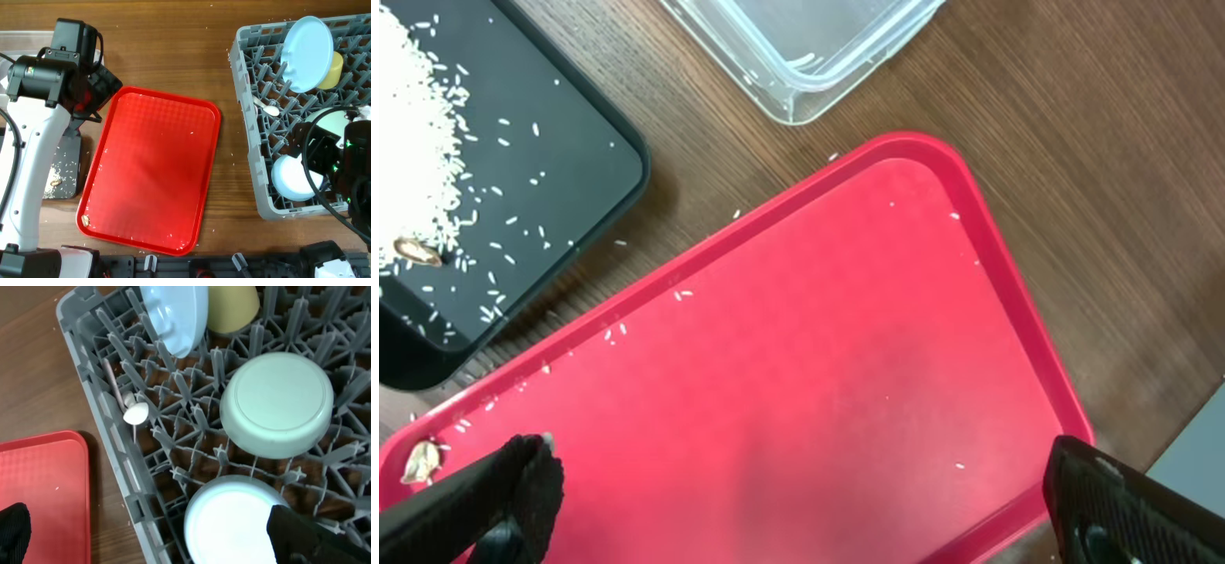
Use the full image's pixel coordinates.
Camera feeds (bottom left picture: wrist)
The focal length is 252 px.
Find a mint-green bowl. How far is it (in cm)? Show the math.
Position in the image: (279, 402)
Endpoints: (253, 454), (302, 356)
Size in the image = sqrt((302 - 253)**2 + (454 - 356)**2) = 110 px
Physical size ~ 11.1 cm
Distance from the camera = focal length * physical size / size in the image = 252 * 11.1 / 110 = 25.4 cm
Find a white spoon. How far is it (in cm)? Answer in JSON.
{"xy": [134, 412], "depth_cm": 28.7}
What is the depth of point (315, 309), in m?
0.352
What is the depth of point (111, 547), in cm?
35.9
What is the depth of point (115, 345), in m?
0.361
